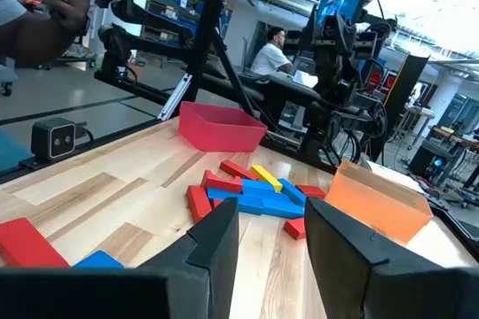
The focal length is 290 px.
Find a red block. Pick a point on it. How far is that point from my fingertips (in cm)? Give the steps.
Where the fingertips would meet: at (272, 210), depth ≈ 10.9 cm
Red block: at (230, 167), depth ≈ 53.9 cm
Ahead = object depth − fingertip depth = 53.9 − 10.9 = 43.0 cm
Right of the fingertips ≈ -3.7 cm
Down from the fingertips ≈ -0.6 cm
Distance = √(ahead² + right² + down²) = √(43.0² + (-3.7)² + (-0.6)²) = 43.2 cm
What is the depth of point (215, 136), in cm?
59.9
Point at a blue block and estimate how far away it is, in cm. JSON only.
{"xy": [99, 260], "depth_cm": 24.6}
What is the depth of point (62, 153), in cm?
39.4
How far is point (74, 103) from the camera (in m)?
2.624
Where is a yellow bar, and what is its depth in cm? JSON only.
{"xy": [265, 176], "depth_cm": 55.5}
